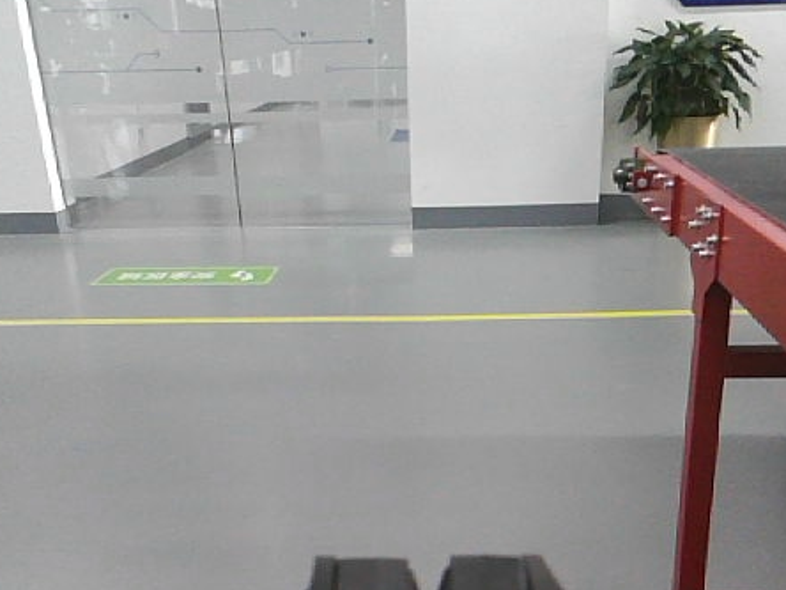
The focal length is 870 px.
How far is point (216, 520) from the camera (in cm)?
187.2
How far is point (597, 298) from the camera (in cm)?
318.6
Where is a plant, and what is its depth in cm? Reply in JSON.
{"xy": [687, 71], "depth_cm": 388.7}
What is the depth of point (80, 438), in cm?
226.3
